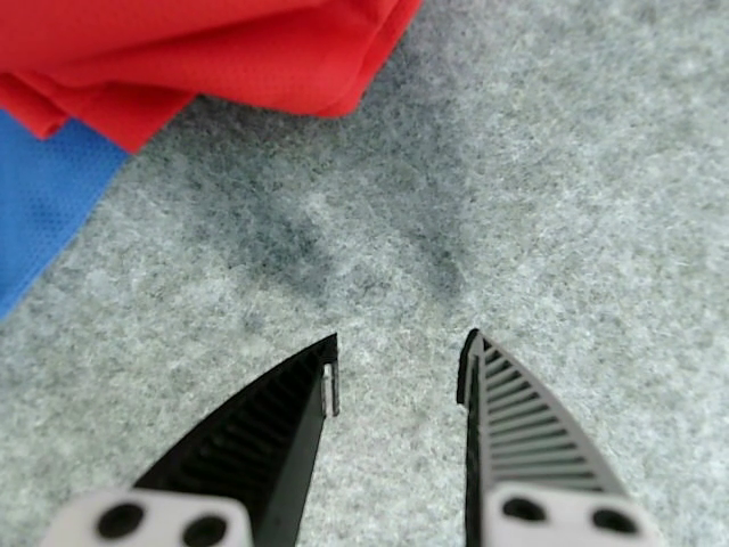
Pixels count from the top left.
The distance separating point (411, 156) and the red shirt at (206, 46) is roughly 53 millimeters.
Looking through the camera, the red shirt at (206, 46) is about 79 millimeters away.
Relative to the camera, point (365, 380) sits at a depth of 134 millimeters.
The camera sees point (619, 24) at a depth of 111 millimeters.
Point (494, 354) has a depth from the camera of 114 millimeters.
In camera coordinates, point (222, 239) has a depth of 120 millimeters.
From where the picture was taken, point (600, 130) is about 118 millimeters away.
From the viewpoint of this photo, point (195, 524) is 70 millimeters away.
